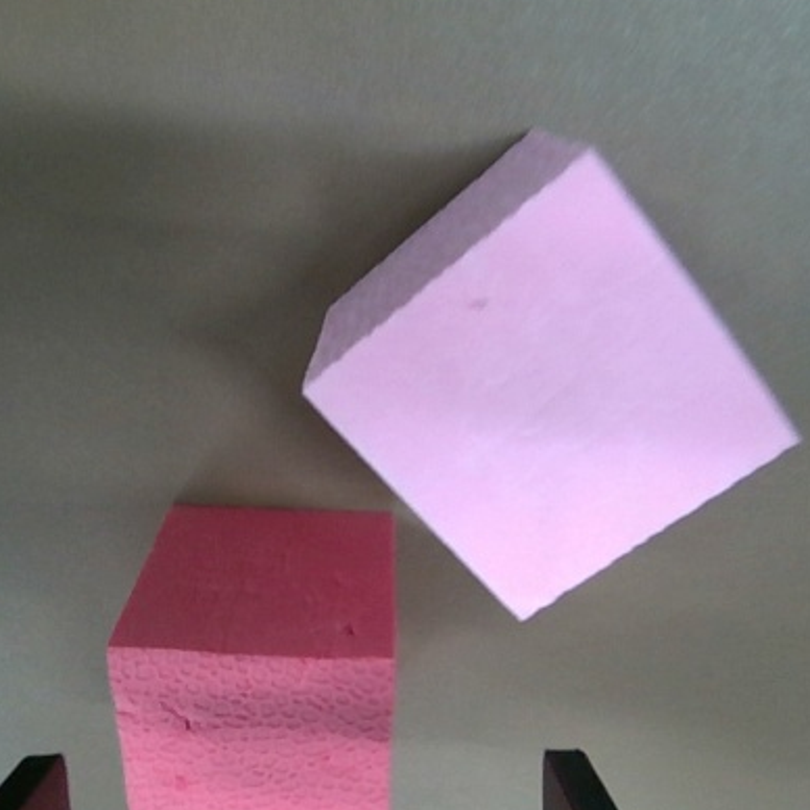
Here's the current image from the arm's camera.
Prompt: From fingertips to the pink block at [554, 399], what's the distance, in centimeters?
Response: 8.9 centimeters

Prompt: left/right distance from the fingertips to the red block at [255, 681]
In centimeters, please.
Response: left by 1.0 centimeters

